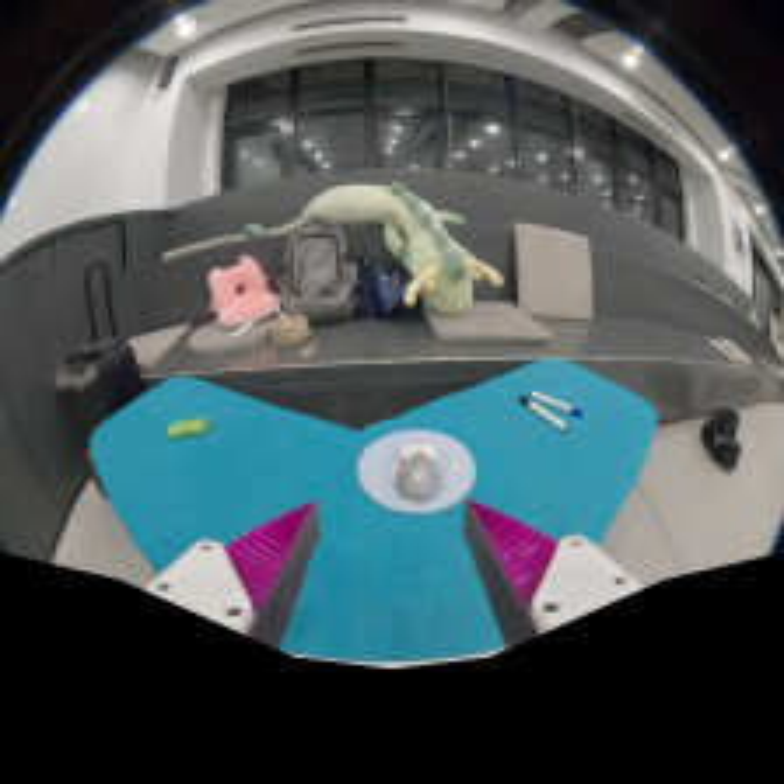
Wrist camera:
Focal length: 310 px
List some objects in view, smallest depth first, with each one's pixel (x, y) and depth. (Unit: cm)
- gray computer mouse: [418, 477]; 44.4 cm
- round blue mouse pad: [376, 463]; 52.1 cm
- green object: [197, 425]; 58.4 cm
- beige seat cushion: [155, 348]; 101.8 cm
- brown tape roll: [288, 330]; 103.4 cm
- green dragon plush toy: [442, 271]; 104.8 cm
- beige seat cushion: [215, 337]; 105.8 cm
- beige seat cushion: [484, 320]; 115.6 cm
- gray backpack: [316, 281]; 116.2 cm
- dark blue bag: [376, 292]; 122.0 cm
- pink plush pillow: [243, 292]; 124.1 cm
- beige seat cushion: [554, 267]; 128.3 cm

